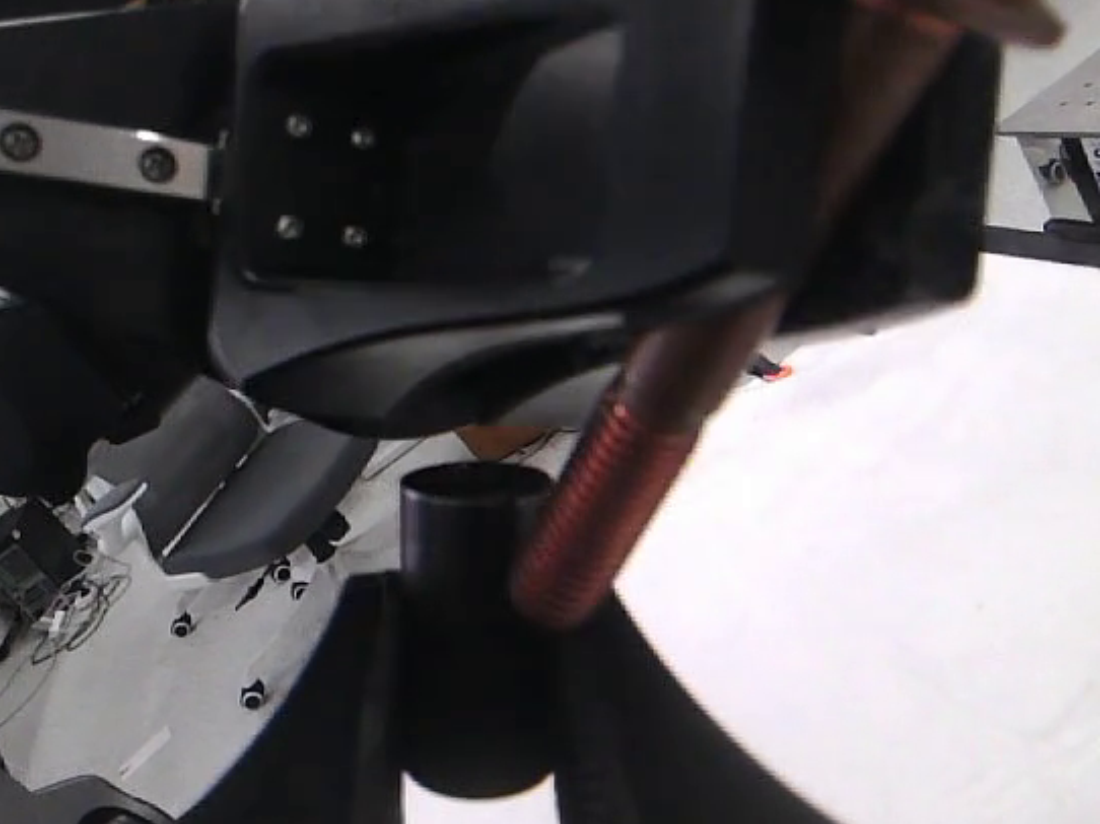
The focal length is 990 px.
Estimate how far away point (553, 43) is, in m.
0.093
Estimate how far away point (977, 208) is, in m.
0.079
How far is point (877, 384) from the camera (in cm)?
68.3
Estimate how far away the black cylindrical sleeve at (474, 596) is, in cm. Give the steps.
Real size: about 3.4 cm
Opposite edges: (473, 463), (476, 798)
Size in the image = sqrt((476 - 473)^2 + (798 - 463)^2) = 335 px
Distance from the camera = focal length * real size / size in the image = 990 * 3.4 / 335 = 10.0 cm
